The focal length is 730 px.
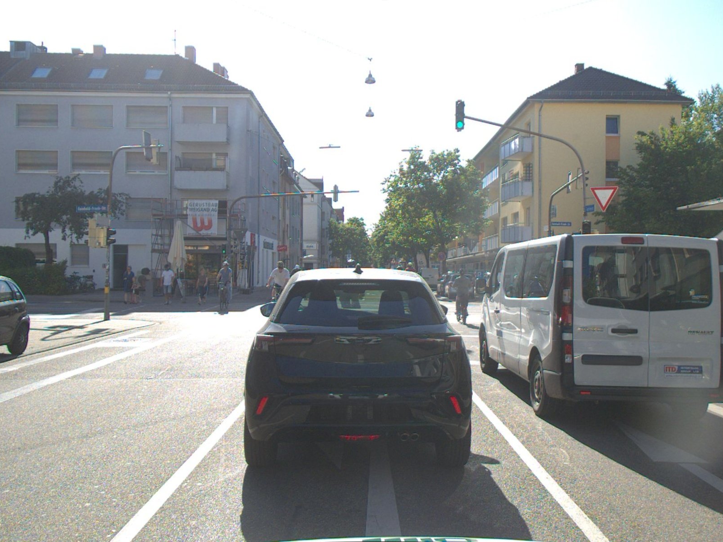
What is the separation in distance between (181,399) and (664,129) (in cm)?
3812

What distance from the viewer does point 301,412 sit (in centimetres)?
534

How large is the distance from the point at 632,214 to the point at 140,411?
38.3 metres

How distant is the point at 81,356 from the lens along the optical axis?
44.2ft

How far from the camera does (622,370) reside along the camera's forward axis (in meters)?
7.23

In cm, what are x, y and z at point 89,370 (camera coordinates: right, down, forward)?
(-423, 148, 1148)

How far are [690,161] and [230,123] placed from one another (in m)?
27.8

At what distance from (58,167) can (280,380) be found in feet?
152

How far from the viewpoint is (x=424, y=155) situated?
57.3 meters

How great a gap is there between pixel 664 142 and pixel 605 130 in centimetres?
770

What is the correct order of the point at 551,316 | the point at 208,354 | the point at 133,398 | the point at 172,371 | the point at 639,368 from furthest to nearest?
the point at 208,354 → the point at 172,371 → the point at 133,398 → the point at 551,316 → the point at 639,368

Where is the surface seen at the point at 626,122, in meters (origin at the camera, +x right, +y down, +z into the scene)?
(17.11, -9.15, 46.67)

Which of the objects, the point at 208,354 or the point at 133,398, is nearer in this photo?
the point at 133,398

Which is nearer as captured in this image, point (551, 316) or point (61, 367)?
point (551, 316)

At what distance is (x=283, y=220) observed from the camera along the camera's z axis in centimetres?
6690

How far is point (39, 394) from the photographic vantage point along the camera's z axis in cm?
934

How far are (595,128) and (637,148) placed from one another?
453 centimetres

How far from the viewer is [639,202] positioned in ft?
137

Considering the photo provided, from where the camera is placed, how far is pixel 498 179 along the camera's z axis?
61293mm

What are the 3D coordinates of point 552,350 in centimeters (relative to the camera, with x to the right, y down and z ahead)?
(201, 79, 761)

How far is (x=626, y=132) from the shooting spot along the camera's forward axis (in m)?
46.7

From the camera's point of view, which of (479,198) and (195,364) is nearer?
(195,364)

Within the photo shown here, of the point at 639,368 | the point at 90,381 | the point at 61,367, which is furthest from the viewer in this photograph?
the point at 61,367
